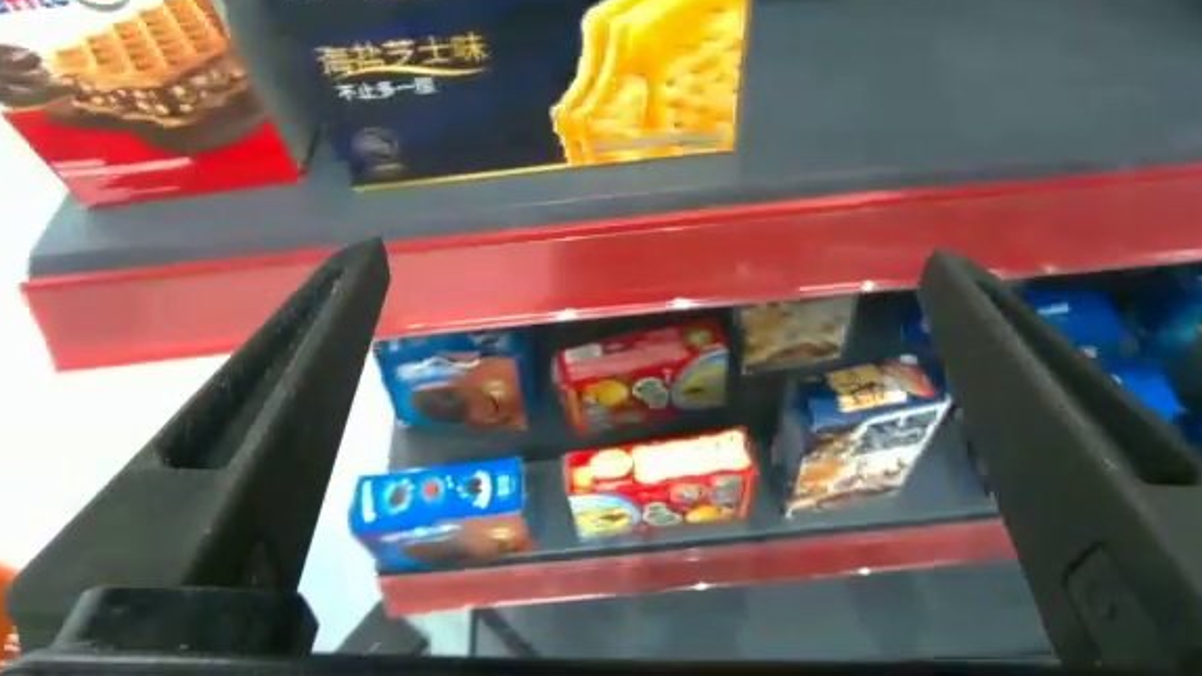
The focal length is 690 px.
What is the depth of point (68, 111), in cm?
25.7
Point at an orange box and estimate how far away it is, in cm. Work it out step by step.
Pixel: (679, 480)
Opposite edges: (568, 499), (754, 470)
Size in pixels = sqrt((754 - 568)^2 + (499 - 470)^2) = 188 px
Physical size ≈ 15.1 cm
Depth = focal length * physical size / size in pixels = 690 * 15.1 / 188 = 55.4 cm
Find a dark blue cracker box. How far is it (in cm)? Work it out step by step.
Pixel: (438, 515)
Opposite edges: (350, 526), (525, 506)
Size in pixels = sqrt((525 - 350)^2 + (526 - 506)^2) = 176 px
Physical size ≈ 13.8 cm
Depth = focal length * physical size / size in pixels = 690 * 13.8 / 176 = 54.1 cm
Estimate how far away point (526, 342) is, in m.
0.606
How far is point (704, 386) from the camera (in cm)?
61.9
